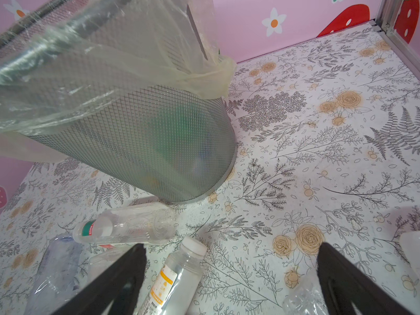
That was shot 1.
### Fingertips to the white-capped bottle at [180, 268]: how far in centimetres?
19.3

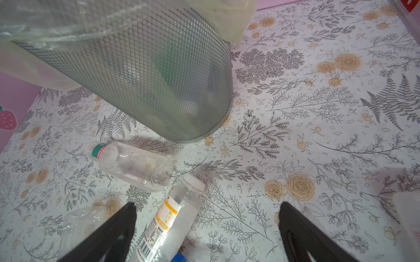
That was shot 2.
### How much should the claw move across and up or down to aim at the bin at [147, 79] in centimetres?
6.3 to the left, 6.2 up

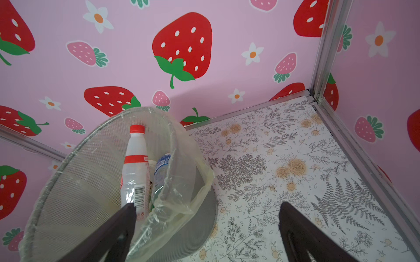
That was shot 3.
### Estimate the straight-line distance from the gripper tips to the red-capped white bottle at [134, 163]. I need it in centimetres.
25.4

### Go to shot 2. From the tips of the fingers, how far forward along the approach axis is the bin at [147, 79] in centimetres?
9.2

